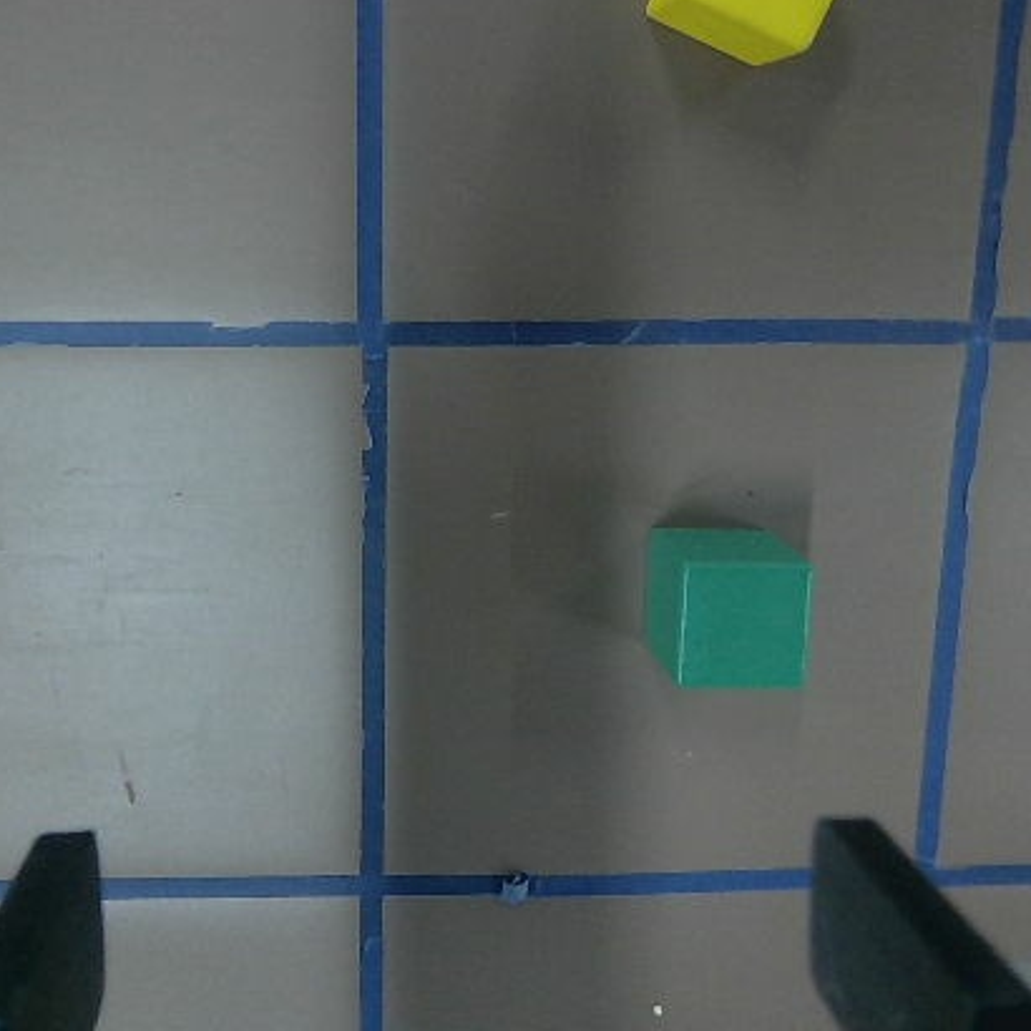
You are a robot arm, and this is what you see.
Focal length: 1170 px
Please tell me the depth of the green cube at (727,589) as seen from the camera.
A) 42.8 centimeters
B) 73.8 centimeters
A

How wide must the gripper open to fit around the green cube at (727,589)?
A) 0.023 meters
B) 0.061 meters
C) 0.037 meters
B

